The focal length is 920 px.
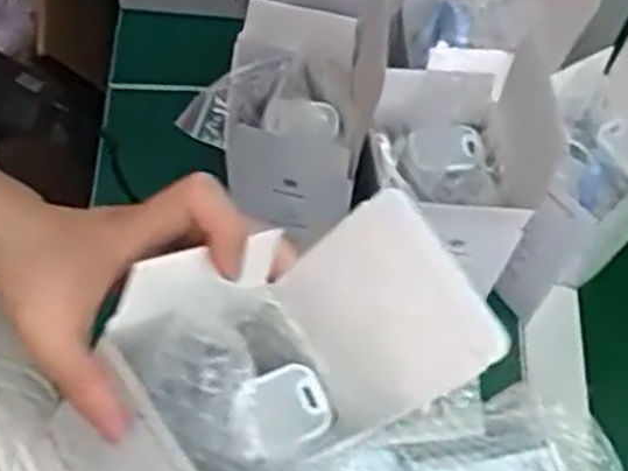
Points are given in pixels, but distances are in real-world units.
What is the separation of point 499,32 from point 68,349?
0.296m

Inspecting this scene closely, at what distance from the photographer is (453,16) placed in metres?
0.508

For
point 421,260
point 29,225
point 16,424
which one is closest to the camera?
point 421,260

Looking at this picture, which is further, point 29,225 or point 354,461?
point 354,461

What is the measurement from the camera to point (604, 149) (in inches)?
19.59

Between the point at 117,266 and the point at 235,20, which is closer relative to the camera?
the point at 117,266

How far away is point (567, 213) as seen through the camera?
1.599 feet

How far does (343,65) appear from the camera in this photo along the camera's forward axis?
1.657 feet

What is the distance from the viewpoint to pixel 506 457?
0.555 metres

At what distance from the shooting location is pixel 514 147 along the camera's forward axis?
1.549 feet

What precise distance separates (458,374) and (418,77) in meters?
0.211

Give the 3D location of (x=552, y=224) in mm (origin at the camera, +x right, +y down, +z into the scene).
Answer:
(132, -6, 505)

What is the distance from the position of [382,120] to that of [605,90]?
0.403ft

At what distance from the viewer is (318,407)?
360 mm

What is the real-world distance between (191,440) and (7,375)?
0.187 metres

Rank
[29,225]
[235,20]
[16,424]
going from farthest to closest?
[235,20] > [16,424] > [29,225]

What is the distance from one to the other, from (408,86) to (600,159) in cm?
11.4

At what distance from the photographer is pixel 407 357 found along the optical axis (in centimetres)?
33.3

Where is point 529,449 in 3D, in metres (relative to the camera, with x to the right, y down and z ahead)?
(0.132, 0.130, 0.561)

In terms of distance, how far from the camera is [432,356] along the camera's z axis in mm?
323

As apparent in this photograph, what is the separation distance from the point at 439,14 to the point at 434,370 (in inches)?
10.28

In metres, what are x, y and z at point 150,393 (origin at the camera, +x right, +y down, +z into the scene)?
(-0.058, 0.056, 0.333)

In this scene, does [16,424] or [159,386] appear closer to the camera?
[159,386]
